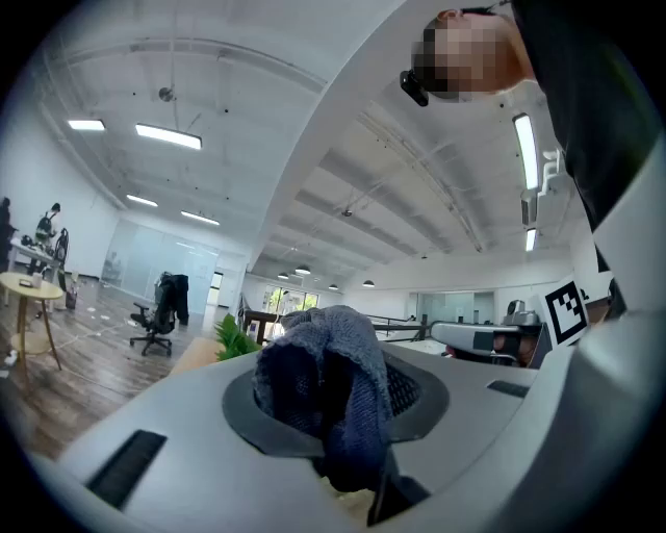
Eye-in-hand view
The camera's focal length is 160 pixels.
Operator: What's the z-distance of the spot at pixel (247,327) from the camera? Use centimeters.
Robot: 120.8 centimeters
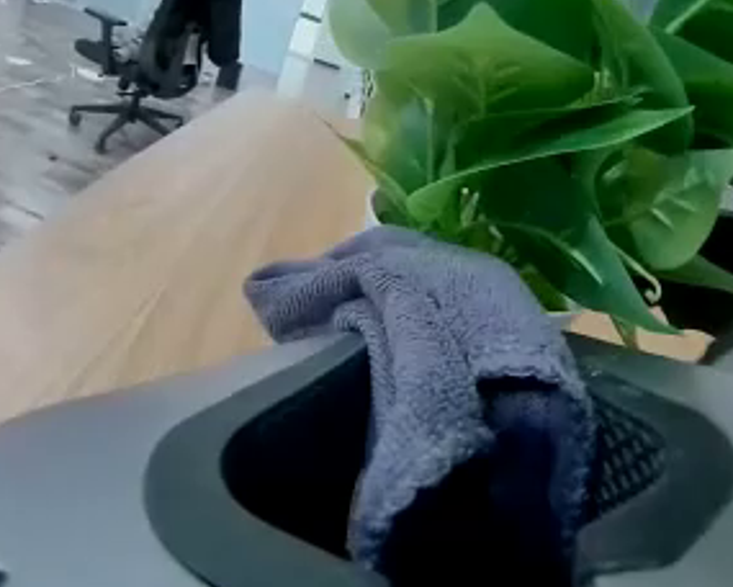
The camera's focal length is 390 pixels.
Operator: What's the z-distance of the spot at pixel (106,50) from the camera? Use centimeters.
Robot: 141.9 centimeters
